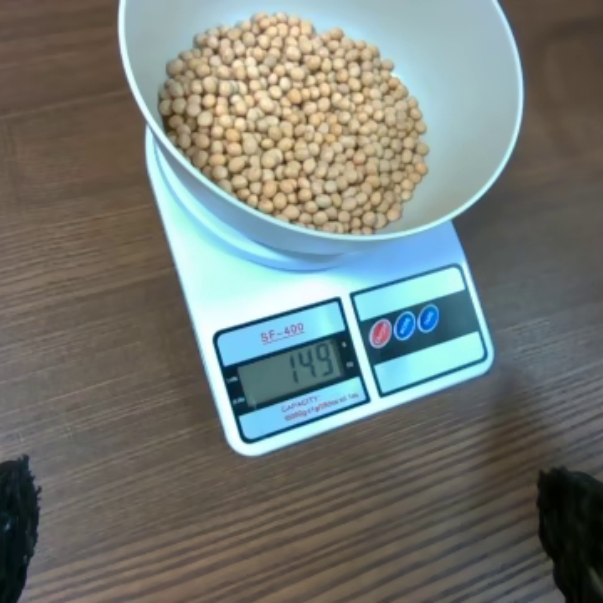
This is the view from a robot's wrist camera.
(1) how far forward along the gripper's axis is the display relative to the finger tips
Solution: 15.1cm
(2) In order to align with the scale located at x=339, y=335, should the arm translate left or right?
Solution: right
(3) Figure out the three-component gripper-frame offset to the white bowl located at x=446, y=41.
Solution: 7.1cm right / 7.1cm up / 22.3cm forward
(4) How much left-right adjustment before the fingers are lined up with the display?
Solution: 1.0cm left
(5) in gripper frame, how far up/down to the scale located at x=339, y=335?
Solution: 6.4cm down
